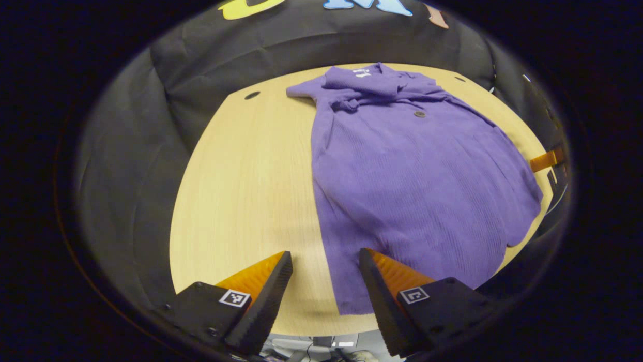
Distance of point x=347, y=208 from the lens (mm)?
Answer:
167 mm
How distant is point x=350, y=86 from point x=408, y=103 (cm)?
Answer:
11.7 cm
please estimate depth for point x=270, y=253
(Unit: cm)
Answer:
16.0 cm
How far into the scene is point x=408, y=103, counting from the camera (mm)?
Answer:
252 mm
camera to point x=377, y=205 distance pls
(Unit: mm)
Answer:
165 mm
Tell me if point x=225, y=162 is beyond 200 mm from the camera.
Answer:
Yes
